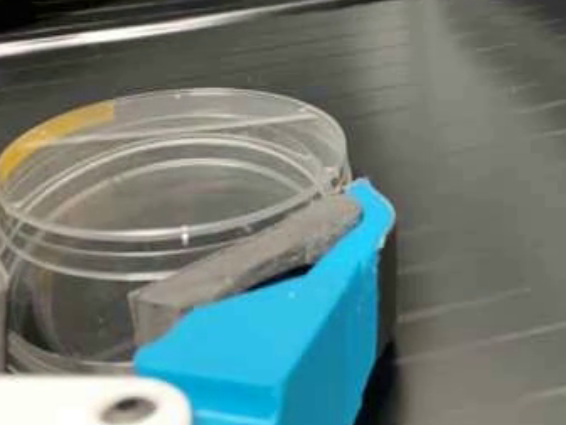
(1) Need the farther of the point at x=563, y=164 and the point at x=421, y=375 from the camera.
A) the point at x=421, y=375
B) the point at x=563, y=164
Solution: B)
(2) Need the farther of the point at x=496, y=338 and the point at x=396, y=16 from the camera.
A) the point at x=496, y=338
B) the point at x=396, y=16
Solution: B)
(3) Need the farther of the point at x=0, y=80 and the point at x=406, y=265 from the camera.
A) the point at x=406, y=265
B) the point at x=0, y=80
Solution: B)
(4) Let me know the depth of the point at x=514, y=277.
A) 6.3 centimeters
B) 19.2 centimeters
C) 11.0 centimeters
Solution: B)
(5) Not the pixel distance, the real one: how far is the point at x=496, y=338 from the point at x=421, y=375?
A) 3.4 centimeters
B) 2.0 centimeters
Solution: B)
